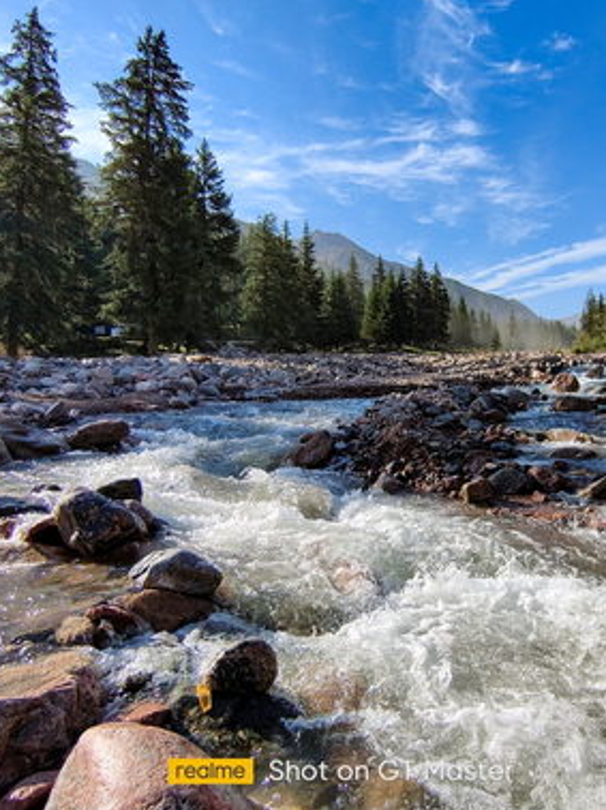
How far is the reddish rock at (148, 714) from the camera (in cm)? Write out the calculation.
Edges: (120, 714), (171, 720)
Physical span ≈ 29.6 cm
Span in the image = √((171 − 120)² + (720 − 714)²) = 51 px
Focal length ≈ 480 px
Distance from the camera = focal length × physical span ÷ span in the image = 480 × 29.6 ÷ 51 = 278.6 cm
